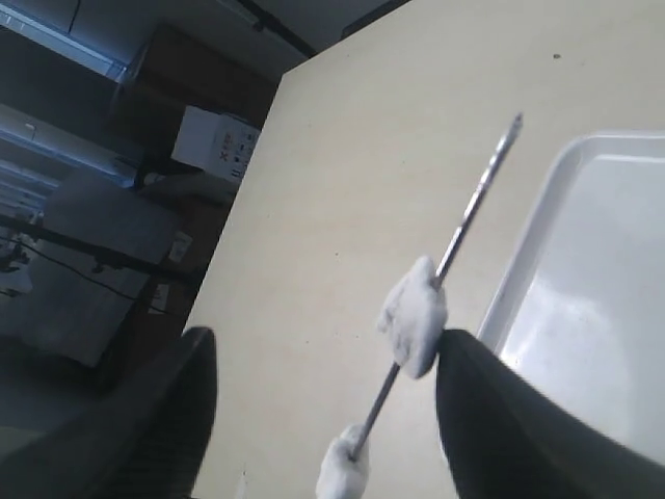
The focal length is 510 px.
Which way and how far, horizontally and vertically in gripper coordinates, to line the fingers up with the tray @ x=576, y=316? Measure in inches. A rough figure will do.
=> 6 inches to the right / 4 inches down
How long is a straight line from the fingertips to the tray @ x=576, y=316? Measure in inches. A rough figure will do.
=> 10 inches
